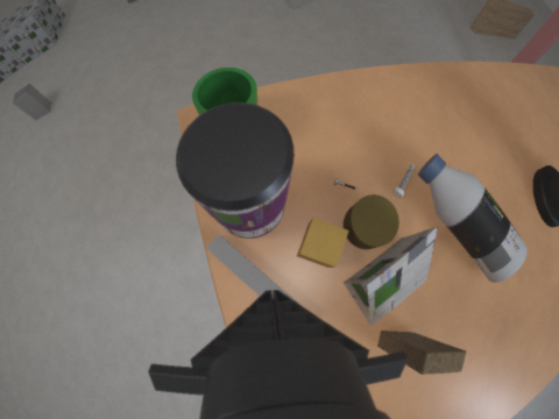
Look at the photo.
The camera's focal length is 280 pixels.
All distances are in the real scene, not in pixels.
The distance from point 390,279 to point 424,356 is 2.6 in.
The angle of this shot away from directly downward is 13°.
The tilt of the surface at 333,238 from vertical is 90°.
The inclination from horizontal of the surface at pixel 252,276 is 1°.
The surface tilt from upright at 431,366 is 89°.
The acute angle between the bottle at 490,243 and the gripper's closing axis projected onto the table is 48°.
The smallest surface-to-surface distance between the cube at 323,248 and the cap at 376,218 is 0.2 in.
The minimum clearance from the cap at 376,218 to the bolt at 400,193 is 0.9 in.
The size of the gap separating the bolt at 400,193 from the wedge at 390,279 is 1.6 in.
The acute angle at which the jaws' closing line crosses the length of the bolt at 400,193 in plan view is 51°.
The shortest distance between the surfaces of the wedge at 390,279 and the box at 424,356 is 0.4 in.
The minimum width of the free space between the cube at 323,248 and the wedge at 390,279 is 0.8 in.
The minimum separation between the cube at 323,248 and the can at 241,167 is 1.0 in.
